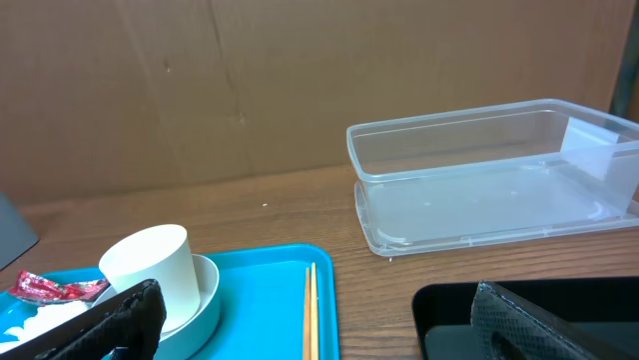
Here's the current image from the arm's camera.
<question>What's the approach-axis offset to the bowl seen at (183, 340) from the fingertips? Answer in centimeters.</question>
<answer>11.6 centimeters.</answer>
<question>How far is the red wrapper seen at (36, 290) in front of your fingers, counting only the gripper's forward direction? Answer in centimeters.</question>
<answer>20.7 centimeters.</answer>
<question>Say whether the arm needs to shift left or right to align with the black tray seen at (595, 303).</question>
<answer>Right.</answer>
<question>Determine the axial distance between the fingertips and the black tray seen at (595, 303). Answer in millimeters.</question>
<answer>121 millimeters.</answer>
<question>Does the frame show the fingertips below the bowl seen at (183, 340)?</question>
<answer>No.</answer>
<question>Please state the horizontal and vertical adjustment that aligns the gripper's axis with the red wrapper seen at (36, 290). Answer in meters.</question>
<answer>Left: 0.322 meters, then down: 0.198 meters.</answer>
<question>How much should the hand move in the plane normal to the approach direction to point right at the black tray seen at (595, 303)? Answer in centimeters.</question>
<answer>Right: 22.1 centimeters, then down: 12.5 centimeters.</answer>
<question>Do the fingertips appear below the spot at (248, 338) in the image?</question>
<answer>No.</answer>
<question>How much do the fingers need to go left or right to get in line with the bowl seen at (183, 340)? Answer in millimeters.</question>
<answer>Left: 112 millimeters.</answer>
